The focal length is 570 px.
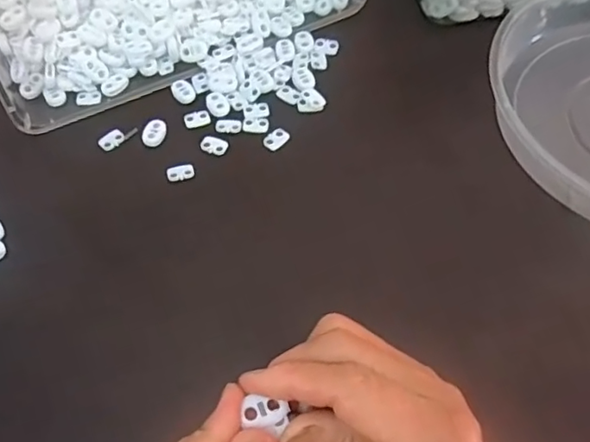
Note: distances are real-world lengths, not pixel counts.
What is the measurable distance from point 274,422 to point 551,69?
14.11 inches

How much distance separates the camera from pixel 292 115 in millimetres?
427

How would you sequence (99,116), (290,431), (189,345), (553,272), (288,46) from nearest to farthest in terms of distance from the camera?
1. (290,431)
2. (189,345)
3. (553,272)
4. (99,116)
5. (288,46)

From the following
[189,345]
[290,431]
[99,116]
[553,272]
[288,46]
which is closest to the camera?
[290,431]

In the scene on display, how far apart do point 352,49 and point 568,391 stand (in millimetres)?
288

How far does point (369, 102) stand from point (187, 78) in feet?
0.454

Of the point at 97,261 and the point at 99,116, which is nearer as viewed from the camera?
the point at 97,261

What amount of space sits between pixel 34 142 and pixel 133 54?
0.102 metres

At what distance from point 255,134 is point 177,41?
10.0 centimetres

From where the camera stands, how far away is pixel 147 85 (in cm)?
43.5

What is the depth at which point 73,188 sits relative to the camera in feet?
1.242

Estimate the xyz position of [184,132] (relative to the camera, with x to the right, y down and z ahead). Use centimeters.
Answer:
(-8.2, -6.5, 41.3)

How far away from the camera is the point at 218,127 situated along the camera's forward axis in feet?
1.370

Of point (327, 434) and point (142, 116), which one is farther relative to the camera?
point (142, 116)

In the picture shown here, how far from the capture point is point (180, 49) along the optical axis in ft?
1.438

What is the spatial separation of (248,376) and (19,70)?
314 mm

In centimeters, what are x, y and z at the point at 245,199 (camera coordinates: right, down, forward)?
(-3.4, -1.4, 38.5)

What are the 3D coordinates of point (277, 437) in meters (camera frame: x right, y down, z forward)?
(-0.007, 0.088, 0.225)

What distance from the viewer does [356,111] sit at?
432 mm

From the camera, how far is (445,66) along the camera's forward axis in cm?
46.0

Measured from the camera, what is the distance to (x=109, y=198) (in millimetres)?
375

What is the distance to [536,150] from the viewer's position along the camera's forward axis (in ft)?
1.221

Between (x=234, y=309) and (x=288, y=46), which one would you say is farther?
(x=288, y=46)
